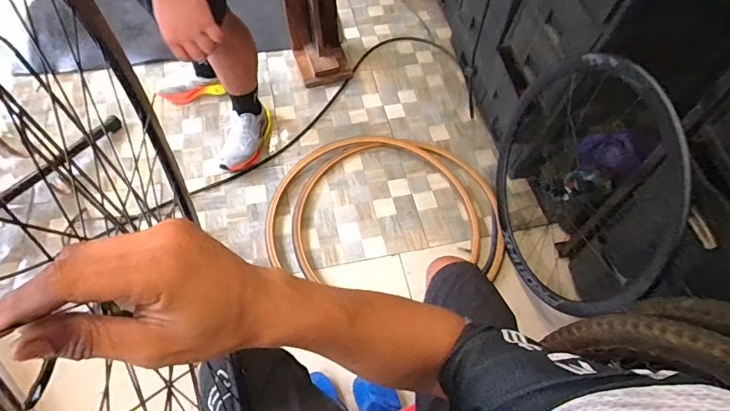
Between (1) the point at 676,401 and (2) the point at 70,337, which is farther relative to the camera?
(1) the point at 676,401

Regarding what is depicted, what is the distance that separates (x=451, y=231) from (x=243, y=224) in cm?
63.5

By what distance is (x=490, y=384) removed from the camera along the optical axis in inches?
13.67

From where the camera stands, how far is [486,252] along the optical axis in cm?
132.3

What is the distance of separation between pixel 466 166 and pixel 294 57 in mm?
817

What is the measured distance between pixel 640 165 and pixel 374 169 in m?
0.75

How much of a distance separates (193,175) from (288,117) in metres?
0.39

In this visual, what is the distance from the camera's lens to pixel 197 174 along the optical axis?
57.59 inches

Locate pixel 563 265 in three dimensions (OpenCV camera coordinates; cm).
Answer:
(56.2, 17.0, 125.3)

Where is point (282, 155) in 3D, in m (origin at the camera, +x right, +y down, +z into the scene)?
(-0.283, -0.171, 1.525)

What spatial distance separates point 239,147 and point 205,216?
256 millimetres

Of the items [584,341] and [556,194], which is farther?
[556,194]

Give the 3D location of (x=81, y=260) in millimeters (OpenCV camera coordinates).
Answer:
(-139, 27, 218)

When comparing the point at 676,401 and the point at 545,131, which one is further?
the point at 545,131

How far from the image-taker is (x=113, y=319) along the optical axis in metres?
0.24

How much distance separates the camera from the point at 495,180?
1429 millimetres

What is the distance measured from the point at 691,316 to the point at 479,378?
0.57 meters

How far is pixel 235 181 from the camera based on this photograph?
1458 mm

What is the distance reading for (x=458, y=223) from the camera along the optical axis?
137.4cm

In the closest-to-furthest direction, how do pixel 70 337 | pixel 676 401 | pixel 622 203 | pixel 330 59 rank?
pixel 70 337
pixel 676 401
pixel 622 203
pixel 330 59

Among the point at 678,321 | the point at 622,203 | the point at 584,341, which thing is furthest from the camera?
the point at 622,203

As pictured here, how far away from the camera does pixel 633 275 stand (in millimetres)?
1008

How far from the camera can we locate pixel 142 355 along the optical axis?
23.5 cm
